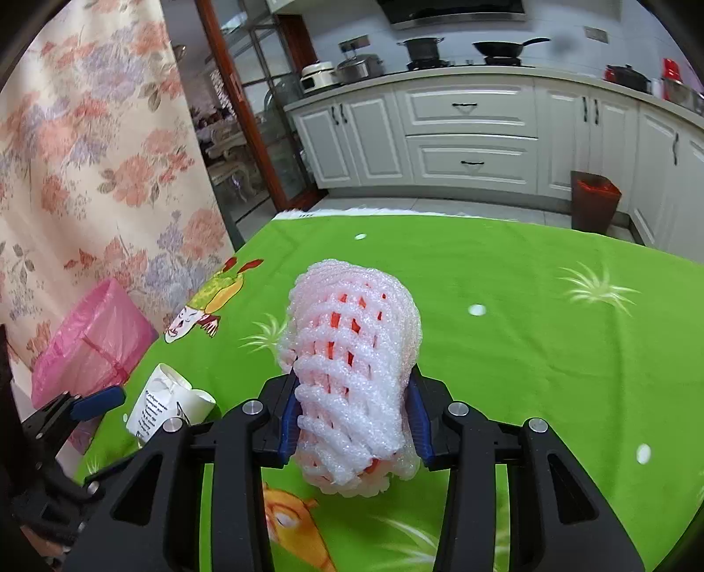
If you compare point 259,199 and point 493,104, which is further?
point 259,199

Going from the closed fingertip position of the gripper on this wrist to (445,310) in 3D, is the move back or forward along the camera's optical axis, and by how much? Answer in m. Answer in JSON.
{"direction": "forward", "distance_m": 0.053}

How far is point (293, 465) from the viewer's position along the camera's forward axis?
13.0 cm

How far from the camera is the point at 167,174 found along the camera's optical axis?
1.501 ft

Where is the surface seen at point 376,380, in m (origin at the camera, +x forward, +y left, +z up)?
(0.087, -0.008, -0.030)

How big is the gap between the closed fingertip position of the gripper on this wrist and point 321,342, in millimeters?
41

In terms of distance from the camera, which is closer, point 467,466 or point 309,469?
point 467,466

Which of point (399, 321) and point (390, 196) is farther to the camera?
point (390, 196)

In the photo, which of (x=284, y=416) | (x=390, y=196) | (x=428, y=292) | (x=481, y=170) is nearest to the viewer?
(x=284, y=416)

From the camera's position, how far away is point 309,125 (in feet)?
5.075

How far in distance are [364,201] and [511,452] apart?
1.850 m

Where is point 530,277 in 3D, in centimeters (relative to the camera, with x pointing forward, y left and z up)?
(17.7, -13.6, 1.0)

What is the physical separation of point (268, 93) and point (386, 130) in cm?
100.7

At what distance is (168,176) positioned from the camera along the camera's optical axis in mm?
461

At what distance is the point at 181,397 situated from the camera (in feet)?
0.452

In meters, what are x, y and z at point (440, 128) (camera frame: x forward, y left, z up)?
(1.192, -0.457, 0.853)

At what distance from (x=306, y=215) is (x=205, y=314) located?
0.189m

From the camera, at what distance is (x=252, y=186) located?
192.0 cm

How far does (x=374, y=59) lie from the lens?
1307 millimetres

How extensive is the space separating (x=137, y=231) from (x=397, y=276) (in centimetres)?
53.6

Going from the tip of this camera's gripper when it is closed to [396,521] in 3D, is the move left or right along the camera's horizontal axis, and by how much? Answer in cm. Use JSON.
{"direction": "right", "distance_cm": 2.0}

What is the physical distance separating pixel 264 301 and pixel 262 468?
0.155m

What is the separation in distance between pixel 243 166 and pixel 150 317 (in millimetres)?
1758

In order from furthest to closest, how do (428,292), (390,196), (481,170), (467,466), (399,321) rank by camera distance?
1. (390,196)
2. (481,170)
3. (428,292)
4. (399,321)
5. (467,466)

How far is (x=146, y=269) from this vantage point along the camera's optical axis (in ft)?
1.445

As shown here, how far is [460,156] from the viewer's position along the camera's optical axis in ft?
4.114

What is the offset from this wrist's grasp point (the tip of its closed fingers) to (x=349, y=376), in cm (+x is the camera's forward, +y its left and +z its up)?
(-4.4, 0.2, 0.9)
